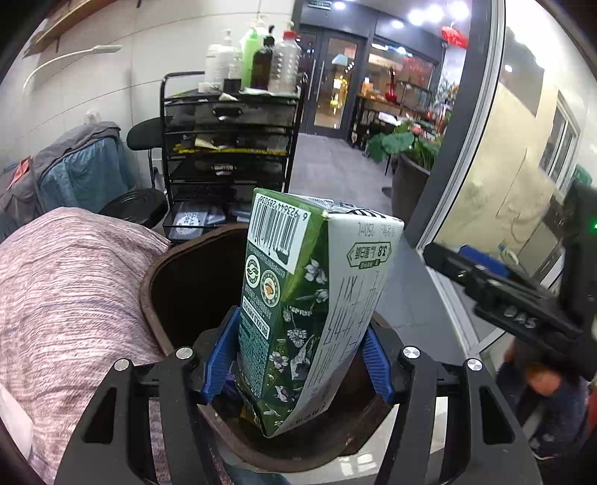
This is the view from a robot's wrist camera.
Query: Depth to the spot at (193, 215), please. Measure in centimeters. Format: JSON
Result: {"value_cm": 62}
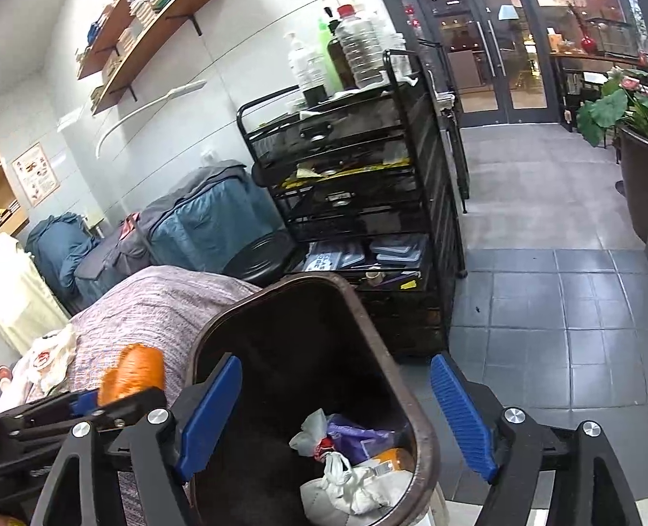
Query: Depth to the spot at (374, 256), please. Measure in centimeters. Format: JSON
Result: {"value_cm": 67}
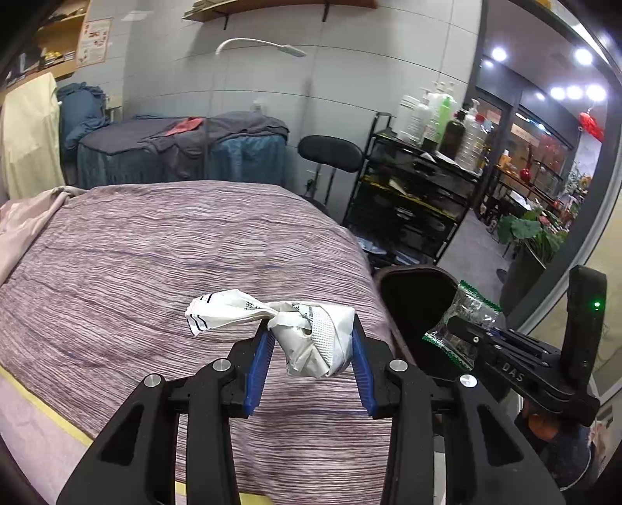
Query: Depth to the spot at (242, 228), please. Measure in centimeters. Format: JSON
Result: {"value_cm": 30}
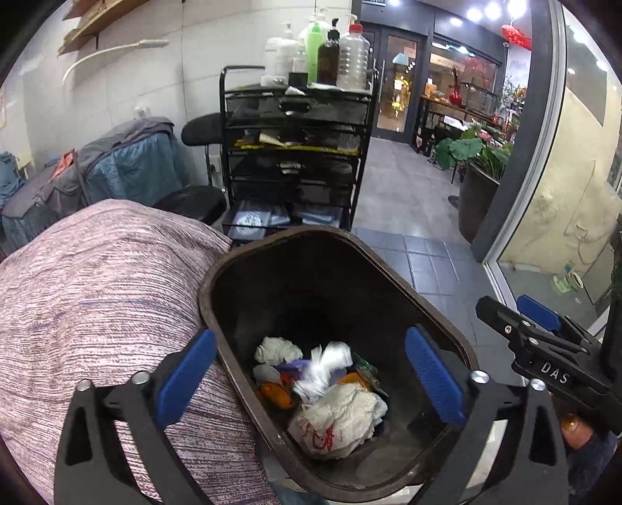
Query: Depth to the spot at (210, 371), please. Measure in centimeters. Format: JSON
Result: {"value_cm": 17}
